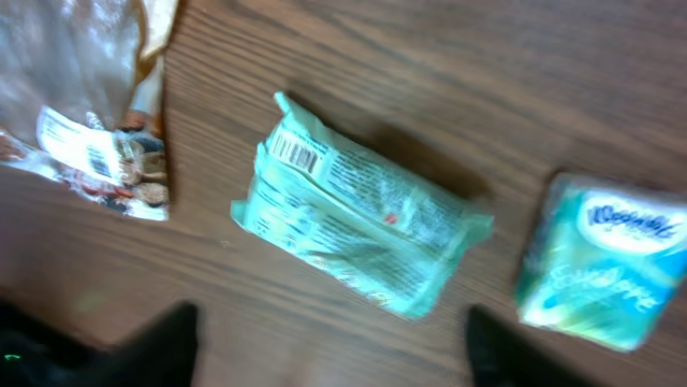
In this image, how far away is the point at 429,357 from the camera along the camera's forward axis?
0.231m

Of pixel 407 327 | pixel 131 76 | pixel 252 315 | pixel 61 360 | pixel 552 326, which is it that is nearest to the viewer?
pixel 552 326

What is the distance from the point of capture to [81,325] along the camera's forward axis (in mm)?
345

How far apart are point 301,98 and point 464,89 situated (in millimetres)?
84

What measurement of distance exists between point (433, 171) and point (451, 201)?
0.020m

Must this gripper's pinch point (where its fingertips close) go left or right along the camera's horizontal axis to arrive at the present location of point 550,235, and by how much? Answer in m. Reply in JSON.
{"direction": "right", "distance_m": 0.095}

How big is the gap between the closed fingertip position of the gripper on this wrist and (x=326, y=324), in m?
0.163

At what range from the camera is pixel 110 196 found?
22.8cm

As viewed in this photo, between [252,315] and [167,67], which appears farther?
[252,315]

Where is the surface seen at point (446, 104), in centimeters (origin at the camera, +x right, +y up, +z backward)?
(5.1, 4.2, -17.0)

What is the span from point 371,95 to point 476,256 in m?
0.106

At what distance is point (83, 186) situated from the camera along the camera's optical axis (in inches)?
9.04

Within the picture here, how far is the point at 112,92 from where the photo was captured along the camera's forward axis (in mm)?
191

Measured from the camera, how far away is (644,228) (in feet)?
0.467

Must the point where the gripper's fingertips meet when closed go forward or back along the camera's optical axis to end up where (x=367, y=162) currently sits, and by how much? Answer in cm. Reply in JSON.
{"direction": "forward", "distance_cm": 7.6}

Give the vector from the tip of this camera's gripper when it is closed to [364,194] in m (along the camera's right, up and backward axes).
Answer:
(0.012, 0.034, -0.079)

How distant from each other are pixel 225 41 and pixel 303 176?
0.087 m

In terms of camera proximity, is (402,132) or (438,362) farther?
(438,362)

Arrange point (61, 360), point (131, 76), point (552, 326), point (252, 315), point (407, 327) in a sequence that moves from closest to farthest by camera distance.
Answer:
point (552, 326) → point (131, 76) → point (407, 327) → point (252, 315) → point (61, 360)

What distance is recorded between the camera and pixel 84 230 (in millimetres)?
288

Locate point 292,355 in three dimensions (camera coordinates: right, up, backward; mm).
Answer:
(-37, -127, -269)

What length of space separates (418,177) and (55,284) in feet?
1.190

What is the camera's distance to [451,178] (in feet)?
0.598

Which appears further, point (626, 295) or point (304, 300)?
point (304, 300)

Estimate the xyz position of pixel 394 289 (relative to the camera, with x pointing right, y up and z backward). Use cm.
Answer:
(2.8, -5.2, -18.4)

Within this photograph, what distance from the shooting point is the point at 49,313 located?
354mm

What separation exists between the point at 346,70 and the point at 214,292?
0.196 m
